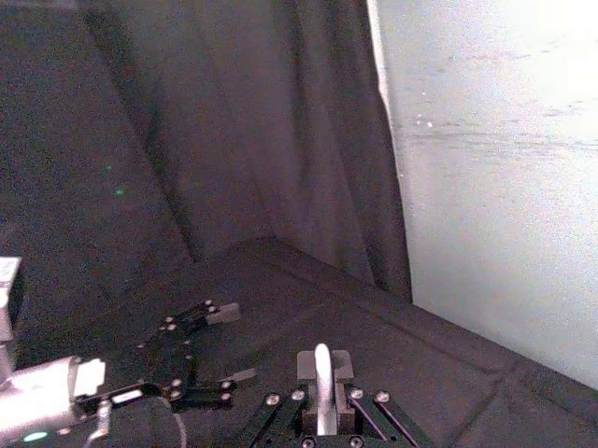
The depth of the dark curtain at (234, 122) is 74.3 cm.
From the viewpoint of this photo, pixel (249, 227) is 83.4 cm away.
From where the picture was taken, pixel (460, 320) is about 85.4 cm away.
